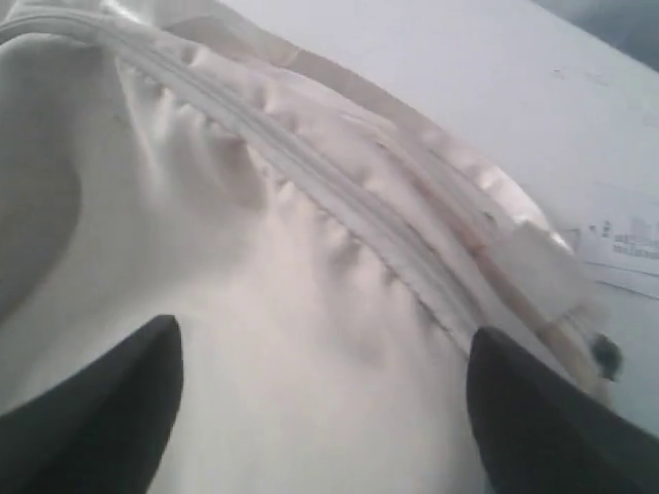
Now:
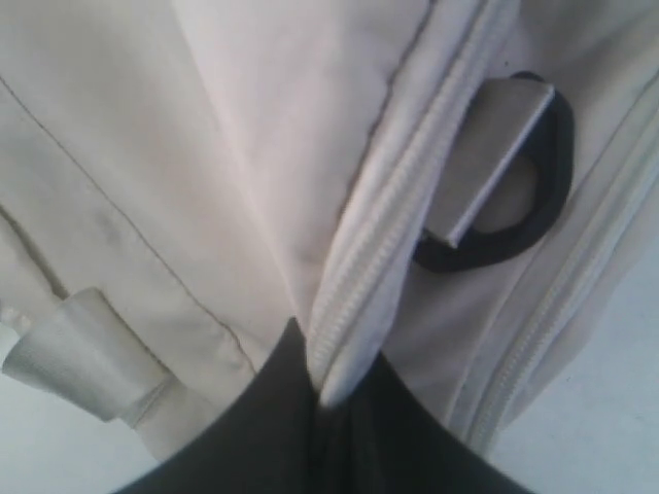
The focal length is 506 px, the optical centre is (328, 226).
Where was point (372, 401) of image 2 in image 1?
on the gripper
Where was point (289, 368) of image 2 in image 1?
on the gripper
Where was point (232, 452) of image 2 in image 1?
on the gripper
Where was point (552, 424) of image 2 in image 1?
out of view
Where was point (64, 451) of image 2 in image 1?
out of view
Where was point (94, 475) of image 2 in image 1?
out of view
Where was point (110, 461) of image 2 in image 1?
out of view
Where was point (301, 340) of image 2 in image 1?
on the gripper
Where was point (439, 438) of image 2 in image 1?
on the gripper
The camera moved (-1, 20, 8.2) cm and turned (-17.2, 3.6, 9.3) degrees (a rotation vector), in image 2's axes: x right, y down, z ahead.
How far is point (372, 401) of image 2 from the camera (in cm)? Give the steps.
Same point in image 1: it moves with the camera, so can't triangulate
Depth by eye ≈ 8.2 cm
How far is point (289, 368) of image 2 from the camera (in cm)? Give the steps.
Same point in image 1: it moves with the camera, so can't triangulate
Depth by eye ≈ 9.2 cm
